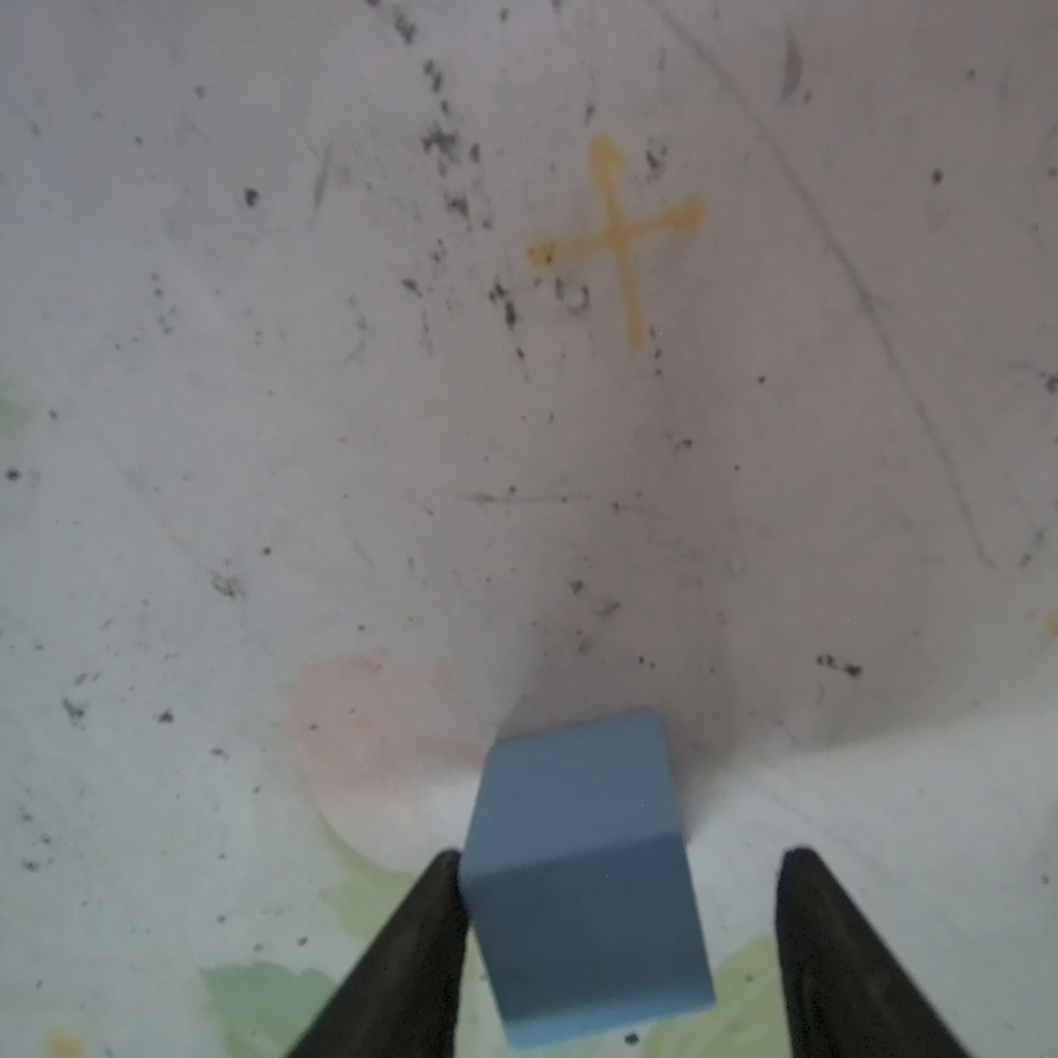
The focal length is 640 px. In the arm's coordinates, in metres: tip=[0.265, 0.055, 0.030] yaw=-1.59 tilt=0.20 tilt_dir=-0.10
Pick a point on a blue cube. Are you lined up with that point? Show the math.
Blue cube: pixel (575, 874)
Where the gripper would land: (615, 888)
Offset right in the image ≈ -0.005 m
Offset up in the image ≈ 0.011 m
Image right, in the arm's axes = (cos(yaw), sin(yaw)) = (cos(-1.59), sin(-1.59)) = (-0.019, -1.000)
Image up, in the arm's axes = (-sin(yaw), cos(yaw)) = (1.000, -0.019)
Move = offset right * image right + offset up * image up = -0.005 * (-0.019, -1.000) + 0.011 * (1.000, -0.019) = (0.011, 0.005) m
New position = tip + move = (0.265, 0.055) + (0.011, 0.005) = (0.276, 0.060) m
Length of the move = sqrt(0.011^2 + 0.005^2) = 0.012 m
Lined up (within 0.02 m)? 0.012 < 0.02, so yes
